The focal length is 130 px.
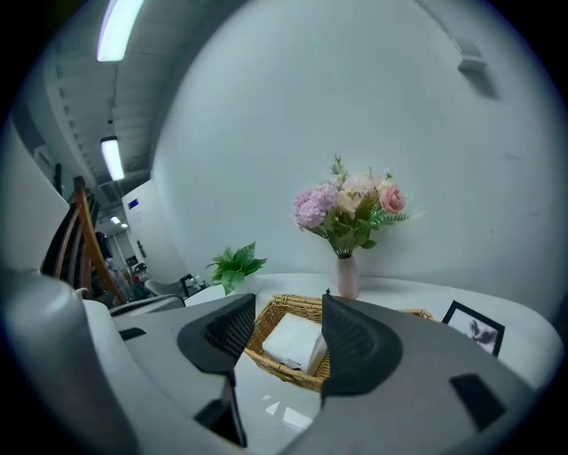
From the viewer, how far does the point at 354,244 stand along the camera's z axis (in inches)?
11.19

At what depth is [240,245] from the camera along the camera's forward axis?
2.175 ft

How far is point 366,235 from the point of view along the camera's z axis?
260 millimetres

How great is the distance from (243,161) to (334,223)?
0.444m

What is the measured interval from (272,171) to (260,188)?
0.085m

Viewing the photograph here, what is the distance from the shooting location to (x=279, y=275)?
1.774 ft

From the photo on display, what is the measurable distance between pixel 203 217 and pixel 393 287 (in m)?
1.012

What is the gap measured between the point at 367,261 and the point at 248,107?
0.686m

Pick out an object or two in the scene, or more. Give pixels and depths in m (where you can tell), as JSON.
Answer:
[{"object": "tissue pack", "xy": [292, 343], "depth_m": 0.196}, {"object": "basket", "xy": [288, 371]}]

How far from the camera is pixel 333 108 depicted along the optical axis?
27.6 cm

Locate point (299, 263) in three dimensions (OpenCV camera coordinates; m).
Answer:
(0.050, 0.132, 0.511)

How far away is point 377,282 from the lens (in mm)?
350

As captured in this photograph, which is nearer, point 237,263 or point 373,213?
point 373,213

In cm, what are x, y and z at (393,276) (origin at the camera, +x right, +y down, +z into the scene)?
(33.1, 14.6, 33.9)

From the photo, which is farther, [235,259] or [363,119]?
[235,259]

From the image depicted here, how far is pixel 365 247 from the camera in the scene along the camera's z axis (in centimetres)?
28.8

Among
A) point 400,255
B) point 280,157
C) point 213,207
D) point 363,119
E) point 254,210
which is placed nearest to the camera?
point 363,119

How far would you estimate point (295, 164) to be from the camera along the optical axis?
392 mm
